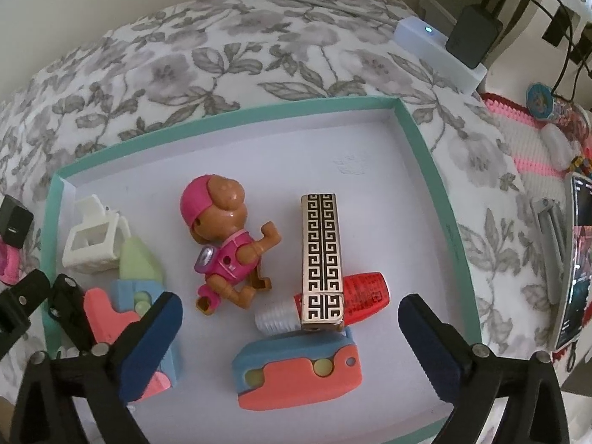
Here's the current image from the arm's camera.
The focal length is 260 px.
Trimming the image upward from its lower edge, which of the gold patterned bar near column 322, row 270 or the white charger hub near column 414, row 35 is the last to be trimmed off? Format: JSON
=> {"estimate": "the white charger hub"}
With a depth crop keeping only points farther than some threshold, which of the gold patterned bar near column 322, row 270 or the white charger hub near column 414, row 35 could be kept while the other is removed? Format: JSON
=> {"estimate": "the white charger hub"}
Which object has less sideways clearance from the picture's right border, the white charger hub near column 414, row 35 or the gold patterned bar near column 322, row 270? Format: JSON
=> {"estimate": "the white charger hub"}
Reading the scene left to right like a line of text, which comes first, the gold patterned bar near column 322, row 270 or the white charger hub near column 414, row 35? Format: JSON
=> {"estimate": "the gold patterned bar"}
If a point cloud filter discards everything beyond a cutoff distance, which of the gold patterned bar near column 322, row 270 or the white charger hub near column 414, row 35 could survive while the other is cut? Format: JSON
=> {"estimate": "the gold patterned bar"}
